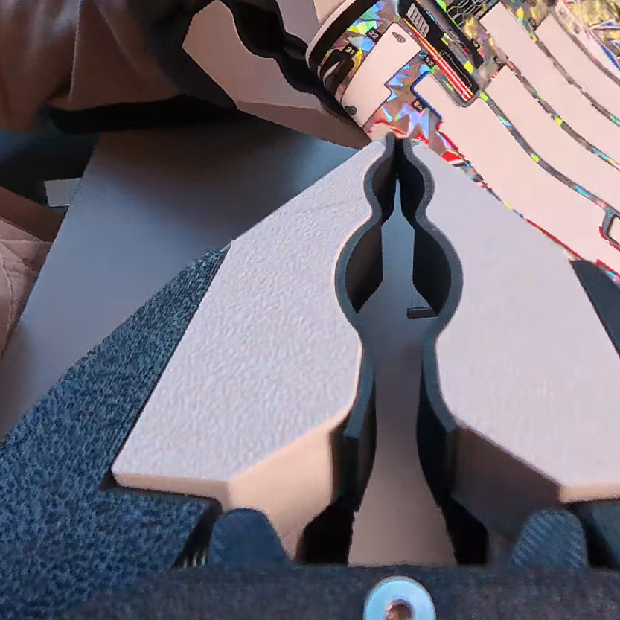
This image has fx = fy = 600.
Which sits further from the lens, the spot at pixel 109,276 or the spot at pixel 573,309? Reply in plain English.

Looks like the spot at pixel 109,276.

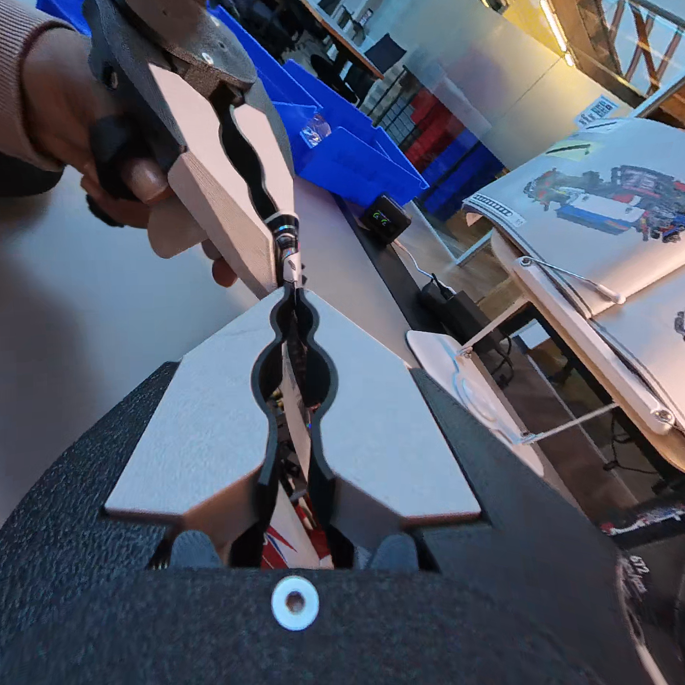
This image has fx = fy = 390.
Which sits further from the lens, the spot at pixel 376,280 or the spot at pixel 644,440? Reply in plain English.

Looks like the spot at pixel 644,440.

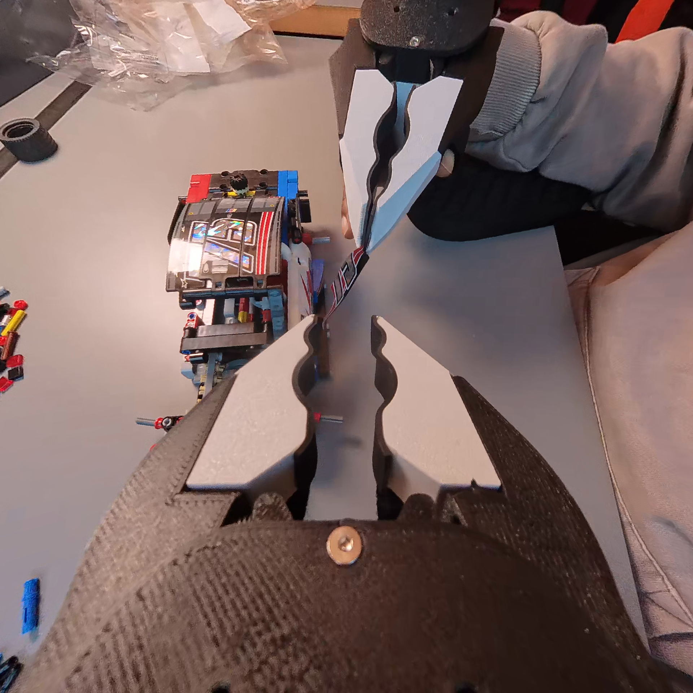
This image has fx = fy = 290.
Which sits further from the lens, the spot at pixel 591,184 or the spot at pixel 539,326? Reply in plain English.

Looks like the spot at pixel 591,184.

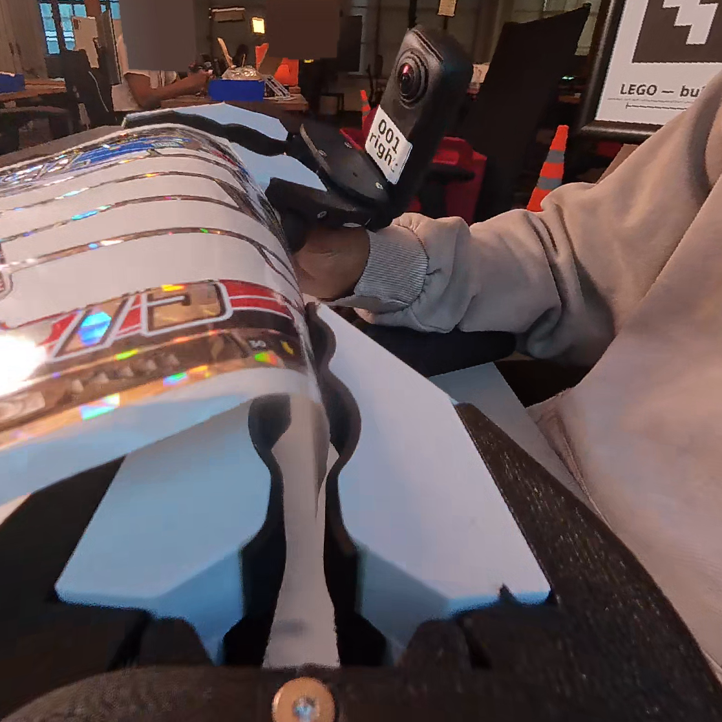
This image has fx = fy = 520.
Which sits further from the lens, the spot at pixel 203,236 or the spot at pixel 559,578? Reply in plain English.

Looks like the spot at pixel 203,236.

